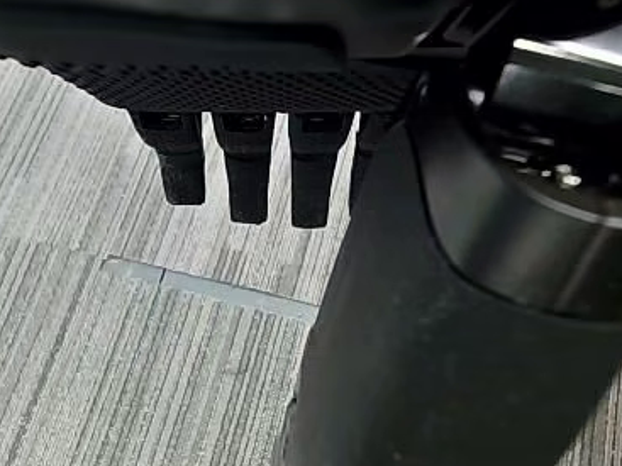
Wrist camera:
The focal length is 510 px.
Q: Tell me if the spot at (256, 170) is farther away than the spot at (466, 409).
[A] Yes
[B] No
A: A
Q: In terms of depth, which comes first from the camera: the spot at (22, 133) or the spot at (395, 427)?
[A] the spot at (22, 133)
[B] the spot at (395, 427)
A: B
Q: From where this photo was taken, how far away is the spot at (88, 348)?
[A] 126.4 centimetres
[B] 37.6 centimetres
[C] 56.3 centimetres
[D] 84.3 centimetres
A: C
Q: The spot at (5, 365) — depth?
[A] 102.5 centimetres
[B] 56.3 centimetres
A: B
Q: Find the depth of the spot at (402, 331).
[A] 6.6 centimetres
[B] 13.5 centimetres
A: A
